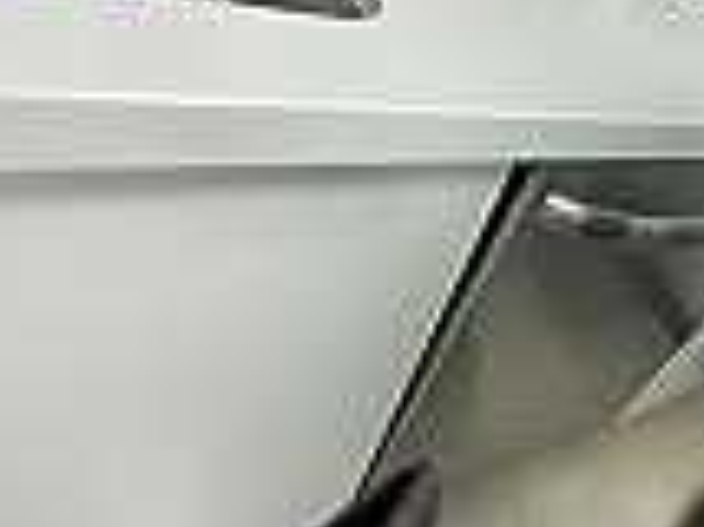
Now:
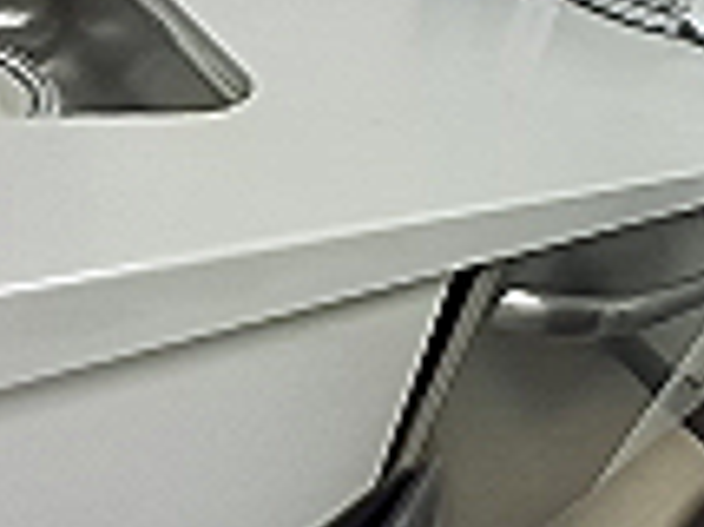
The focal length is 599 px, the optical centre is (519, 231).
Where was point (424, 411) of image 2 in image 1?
[473, 285]
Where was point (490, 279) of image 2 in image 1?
[538, 180]
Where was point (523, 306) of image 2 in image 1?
[564, 209]
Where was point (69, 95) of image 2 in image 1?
[230, 0]
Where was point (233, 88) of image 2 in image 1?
[364, 5]
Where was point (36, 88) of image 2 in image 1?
out of view
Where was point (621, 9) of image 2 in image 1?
out of view
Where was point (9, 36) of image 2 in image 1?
out of view
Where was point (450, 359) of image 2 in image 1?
[499, 243]
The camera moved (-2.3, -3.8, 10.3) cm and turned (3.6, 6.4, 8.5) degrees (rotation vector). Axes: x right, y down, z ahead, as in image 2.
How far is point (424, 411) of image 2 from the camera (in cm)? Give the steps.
Match in image 1: (473, 285)
Lens distortion: small
Without the rotation = (473, 285) rotated by (-3.6, -6.4, -8.5) degrees = (416, 336)
Shift in y = 336 - 411 = -75 px
Pixels from centre = 336 - 231 = 105 px
Depth = (focal length * move down - pixels from centre * move ahead) / shift = (599 * (-3.8) - 105 * 10.3) / (-75) = (-2276.2 - 1081.5) / (-75) = -3357.7 / (-75) = 44.8 cm
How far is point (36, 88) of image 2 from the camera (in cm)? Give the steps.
Match in image 1: out of view, so can't triangulate
Depth by eye ≈ 48.8 cm
